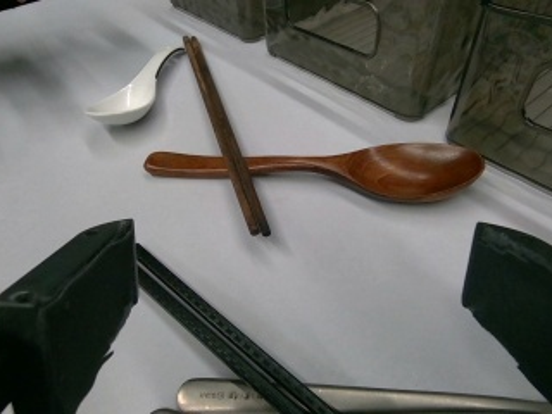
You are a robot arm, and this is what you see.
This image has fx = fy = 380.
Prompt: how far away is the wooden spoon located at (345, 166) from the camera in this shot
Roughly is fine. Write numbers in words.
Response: Twenty centimetres.

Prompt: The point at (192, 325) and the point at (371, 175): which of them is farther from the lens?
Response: The point at (371, 175).

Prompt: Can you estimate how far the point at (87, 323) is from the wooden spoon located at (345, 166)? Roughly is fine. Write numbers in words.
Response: Sixteen centimetres.

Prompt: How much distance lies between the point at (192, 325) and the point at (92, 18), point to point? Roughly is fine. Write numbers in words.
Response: Forty-one centimetres.

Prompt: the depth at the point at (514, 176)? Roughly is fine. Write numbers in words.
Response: Twenty centimetres.

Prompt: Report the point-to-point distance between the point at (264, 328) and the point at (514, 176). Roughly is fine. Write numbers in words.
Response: Fifteen centimetres.

